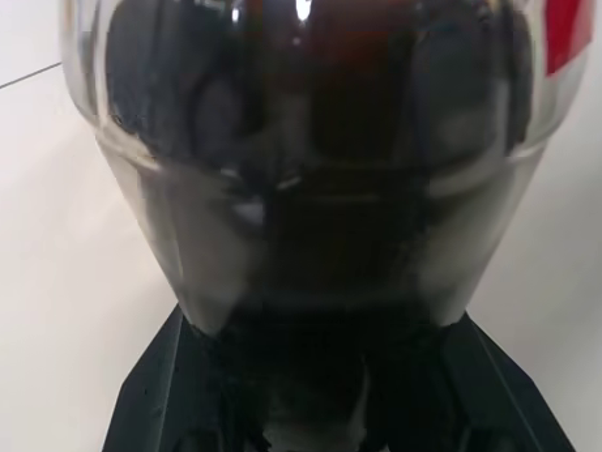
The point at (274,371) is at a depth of 6.3 cm.
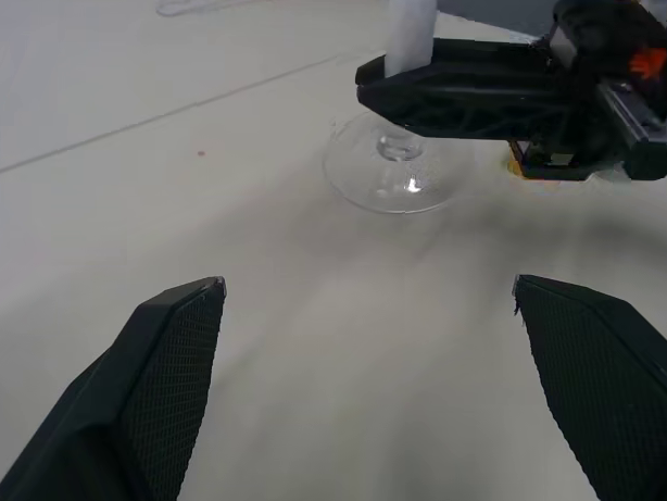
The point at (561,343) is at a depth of 8.3 cm.
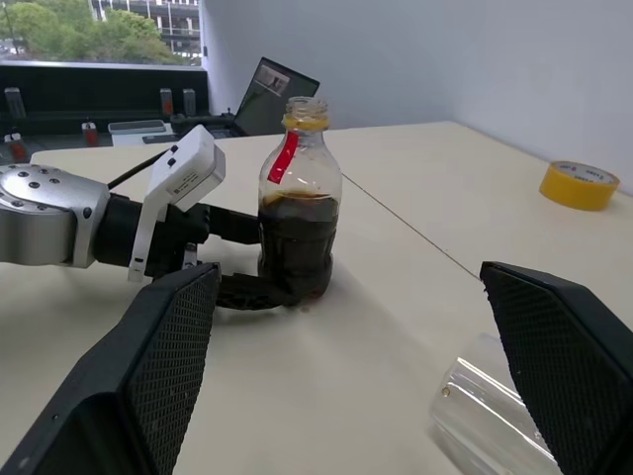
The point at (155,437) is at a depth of 6.5 cm.
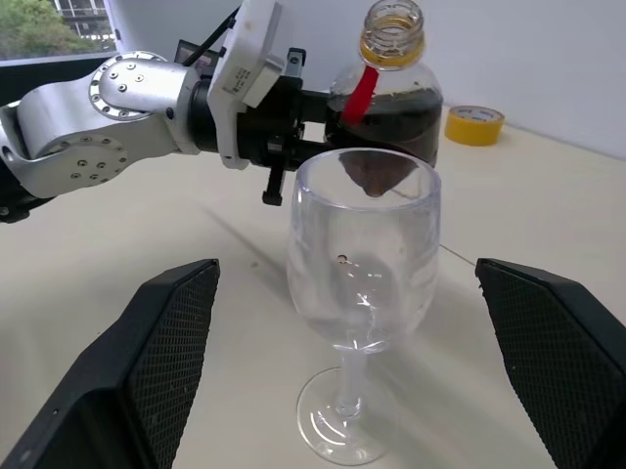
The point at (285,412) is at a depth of 25.3 cm.
